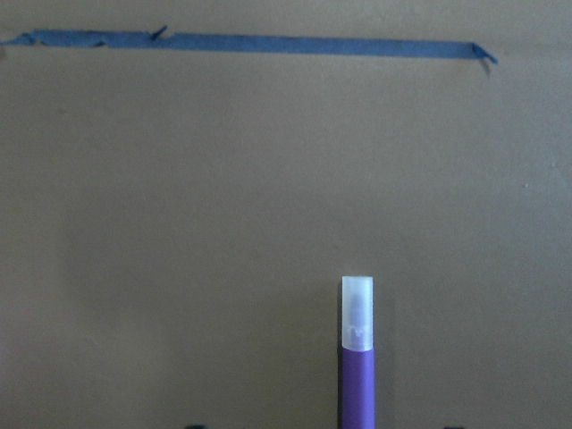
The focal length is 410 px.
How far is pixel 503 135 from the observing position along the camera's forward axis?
0.23m

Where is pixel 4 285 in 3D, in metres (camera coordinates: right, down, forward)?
(-0.147, 0.038, 0.214)

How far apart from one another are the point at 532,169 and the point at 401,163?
0.07m

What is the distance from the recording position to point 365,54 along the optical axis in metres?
0.23

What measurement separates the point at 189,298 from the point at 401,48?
178 mm

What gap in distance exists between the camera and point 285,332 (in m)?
0.21

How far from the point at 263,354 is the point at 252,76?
149 mm

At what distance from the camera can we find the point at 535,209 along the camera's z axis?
22.1 cm

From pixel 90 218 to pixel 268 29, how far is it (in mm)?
141

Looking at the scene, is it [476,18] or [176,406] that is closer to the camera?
[176,406]

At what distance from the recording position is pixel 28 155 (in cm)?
22.1

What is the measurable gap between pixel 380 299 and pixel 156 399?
0.410 ft

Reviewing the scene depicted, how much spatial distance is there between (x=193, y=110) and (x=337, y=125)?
0.258ft

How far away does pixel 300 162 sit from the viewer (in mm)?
223

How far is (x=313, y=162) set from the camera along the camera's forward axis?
223mm

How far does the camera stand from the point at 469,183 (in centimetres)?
22.2

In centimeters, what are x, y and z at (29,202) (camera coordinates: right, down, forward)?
(-13.7, -0.6, 21.9)

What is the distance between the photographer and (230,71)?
22.7 cm

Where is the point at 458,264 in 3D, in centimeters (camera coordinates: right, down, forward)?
(9.1, 2.7, 21.8)
